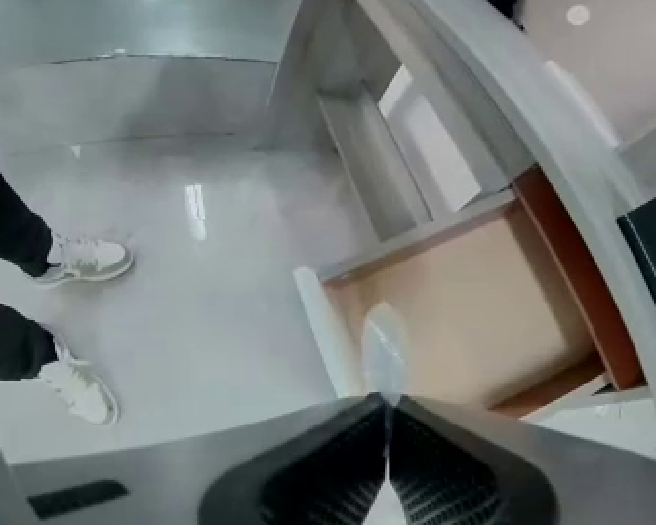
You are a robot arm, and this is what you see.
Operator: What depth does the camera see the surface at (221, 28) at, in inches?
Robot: 29.1in
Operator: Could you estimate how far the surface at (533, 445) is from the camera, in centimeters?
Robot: 5.7cm
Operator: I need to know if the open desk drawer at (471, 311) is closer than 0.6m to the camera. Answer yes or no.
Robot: Yes
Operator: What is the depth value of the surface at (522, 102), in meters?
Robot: 0.178m
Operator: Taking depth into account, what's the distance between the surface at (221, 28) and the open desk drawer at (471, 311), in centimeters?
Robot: 100.1cm
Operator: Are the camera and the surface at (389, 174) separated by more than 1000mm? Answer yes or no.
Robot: No
